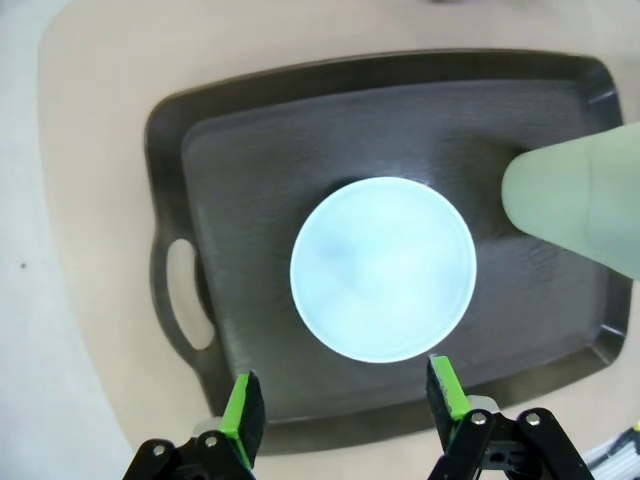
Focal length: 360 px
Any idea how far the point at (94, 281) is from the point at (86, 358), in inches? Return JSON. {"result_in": 3.1}
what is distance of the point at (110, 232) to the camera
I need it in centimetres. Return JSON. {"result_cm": 24.5}
